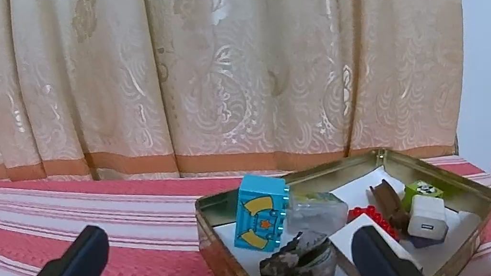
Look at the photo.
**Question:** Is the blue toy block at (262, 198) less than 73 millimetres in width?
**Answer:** Yes.

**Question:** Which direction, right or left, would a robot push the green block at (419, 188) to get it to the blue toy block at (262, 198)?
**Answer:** Left.

